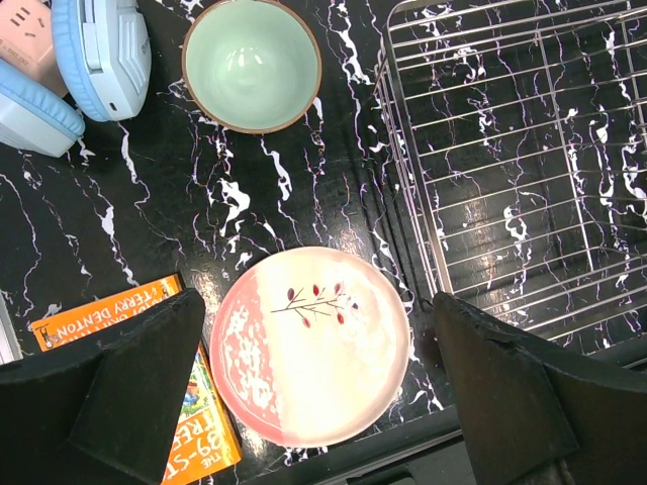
If the wrist camera were remounted upside down, on which side of the orange book seen at column 205, row 449 would the gripper show up in its photos, right or left?
Answer:
left
To push the dish rack seen at column 513, row 103 off the farther of the photo's left and right edges, which side of it do I poke, right or left?
Answer:
right
